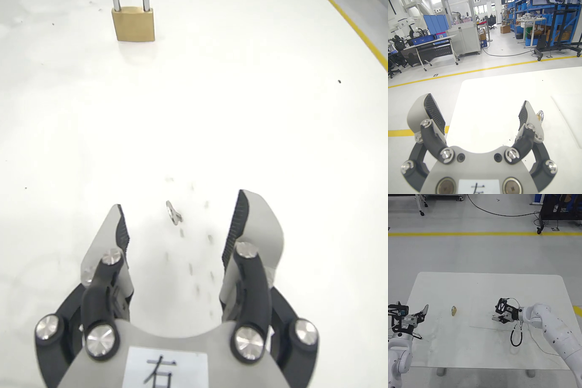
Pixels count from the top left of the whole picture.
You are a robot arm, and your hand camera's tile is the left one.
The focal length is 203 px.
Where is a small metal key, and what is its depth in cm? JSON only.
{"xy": [174, 211], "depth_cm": 17.7}
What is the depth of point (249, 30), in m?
0.240
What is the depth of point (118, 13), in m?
0.204
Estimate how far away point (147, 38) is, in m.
0.228
